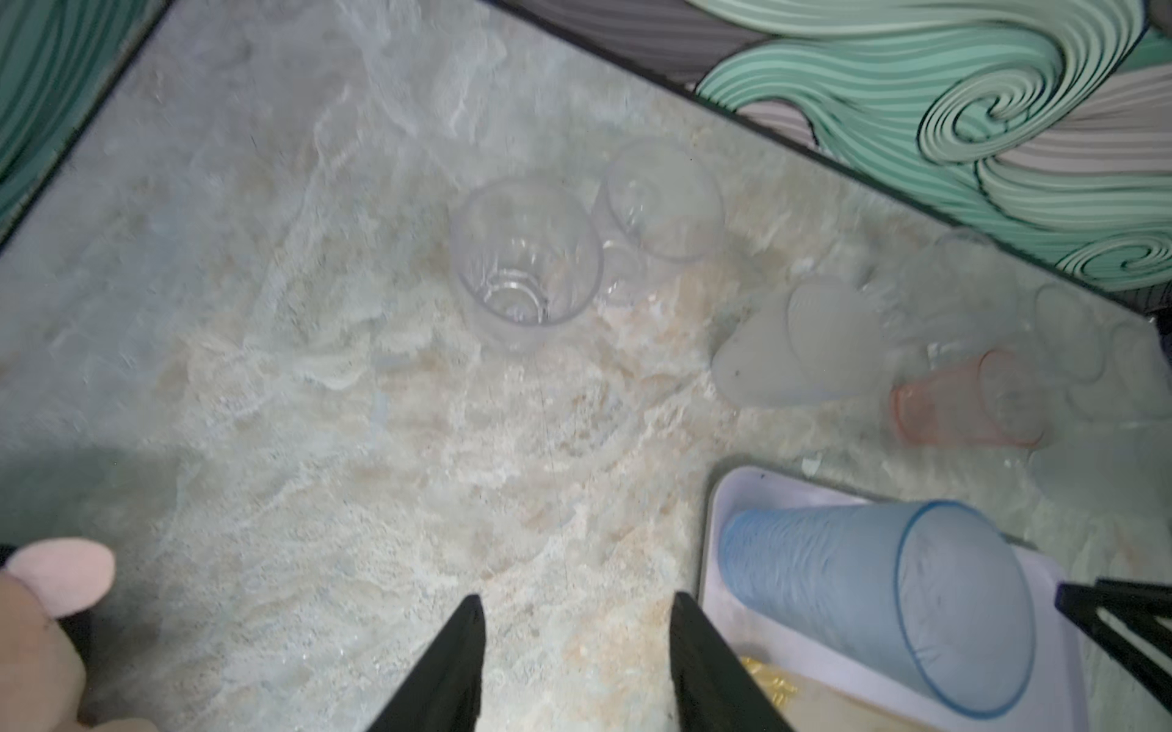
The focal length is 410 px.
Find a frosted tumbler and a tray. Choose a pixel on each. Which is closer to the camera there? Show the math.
Frosted tumbler: at (897, 583), depth ≈ 17.6 cm
Tray: at (1052, 707), depth ≈ 35.8 cm
Compare the depths: 17.6 < 35.8
Closer: frosted tumbler
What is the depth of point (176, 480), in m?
0.231
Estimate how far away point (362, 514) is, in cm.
25.3
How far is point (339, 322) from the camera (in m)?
0.275
